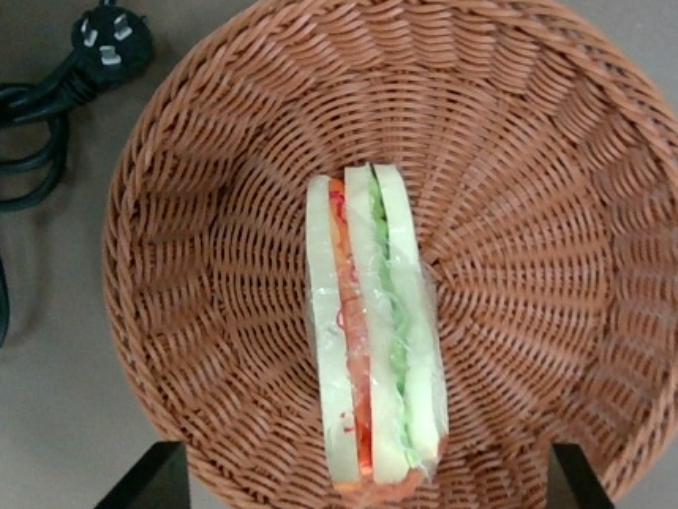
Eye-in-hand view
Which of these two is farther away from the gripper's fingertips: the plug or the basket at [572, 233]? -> The plug.
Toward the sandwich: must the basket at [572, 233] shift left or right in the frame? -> Left.
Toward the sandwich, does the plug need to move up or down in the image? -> Down.
